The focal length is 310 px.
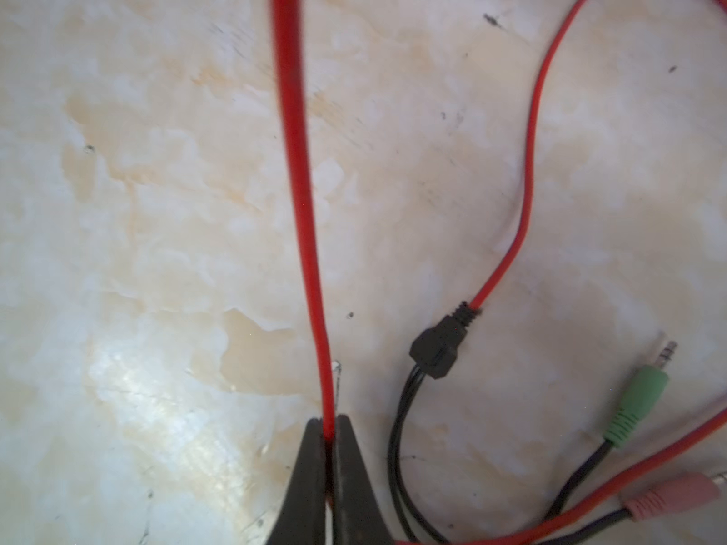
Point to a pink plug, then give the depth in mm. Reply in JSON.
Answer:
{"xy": [674, 495], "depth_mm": 137}

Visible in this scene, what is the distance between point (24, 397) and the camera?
11.0 cm

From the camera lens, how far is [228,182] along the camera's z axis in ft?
0.434

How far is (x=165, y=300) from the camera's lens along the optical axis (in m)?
0.122

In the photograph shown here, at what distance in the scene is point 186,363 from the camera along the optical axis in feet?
0.394

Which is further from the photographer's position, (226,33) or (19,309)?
(226,33)

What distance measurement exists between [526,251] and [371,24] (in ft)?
0.426

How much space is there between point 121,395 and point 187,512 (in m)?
0.050

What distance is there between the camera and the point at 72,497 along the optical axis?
0.108 meters

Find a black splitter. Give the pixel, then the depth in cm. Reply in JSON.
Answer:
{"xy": [437, 349], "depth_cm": 12.9}

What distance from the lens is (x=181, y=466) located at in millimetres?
115

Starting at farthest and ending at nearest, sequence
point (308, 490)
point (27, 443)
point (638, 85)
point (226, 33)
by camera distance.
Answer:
1. point (638, 85)
2. point (226, 33)
3. point (27, 443)
4. point (308, 490)

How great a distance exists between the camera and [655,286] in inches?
6.02

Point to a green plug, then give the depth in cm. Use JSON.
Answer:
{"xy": [636, 401], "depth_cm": 13.8}

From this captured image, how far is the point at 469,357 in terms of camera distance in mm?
137

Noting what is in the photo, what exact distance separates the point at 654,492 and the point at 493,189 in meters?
0.128

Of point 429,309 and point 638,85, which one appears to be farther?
point 638,85

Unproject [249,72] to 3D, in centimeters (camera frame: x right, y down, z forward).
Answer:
(-5.6, -9.2, 14.1)

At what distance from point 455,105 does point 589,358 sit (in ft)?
0.400

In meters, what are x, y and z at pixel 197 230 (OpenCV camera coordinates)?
(-0.074, -0.018, 0.128)
